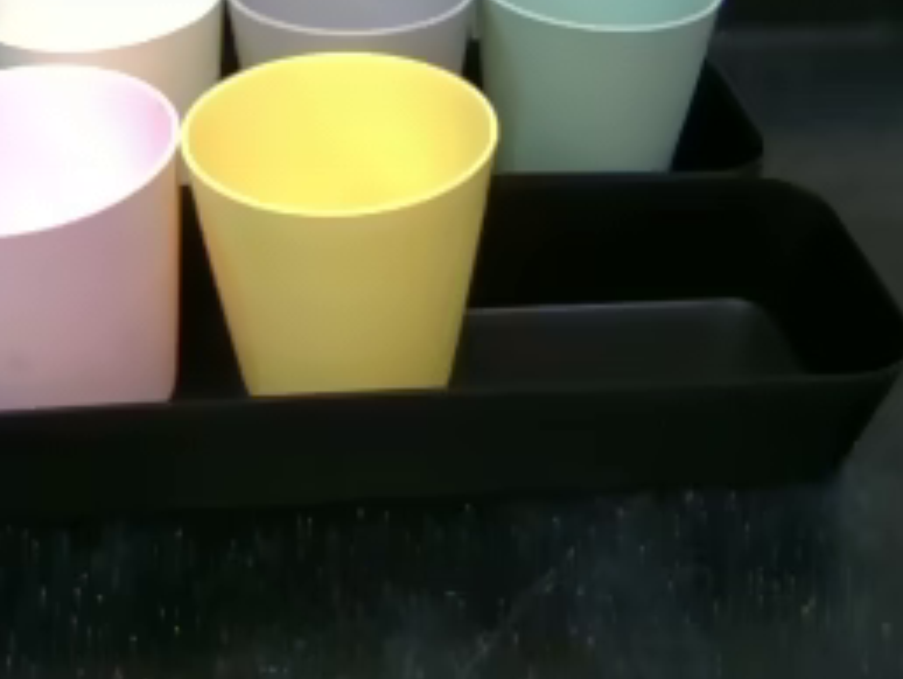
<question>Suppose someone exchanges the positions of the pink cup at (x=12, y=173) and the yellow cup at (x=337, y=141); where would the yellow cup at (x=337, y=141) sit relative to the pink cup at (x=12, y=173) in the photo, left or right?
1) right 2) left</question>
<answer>2)</answer>
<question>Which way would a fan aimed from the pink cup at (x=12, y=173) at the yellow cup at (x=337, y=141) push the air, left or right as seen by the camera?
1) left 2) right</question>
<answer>2)</answer>
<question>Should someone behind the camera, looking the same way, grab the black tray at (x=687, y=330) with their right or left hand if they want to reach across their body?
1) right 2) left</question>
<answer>2)</answer>
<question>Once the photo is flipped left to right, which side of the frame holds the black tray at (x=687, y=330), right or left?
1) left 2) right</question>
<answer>1)</answer>
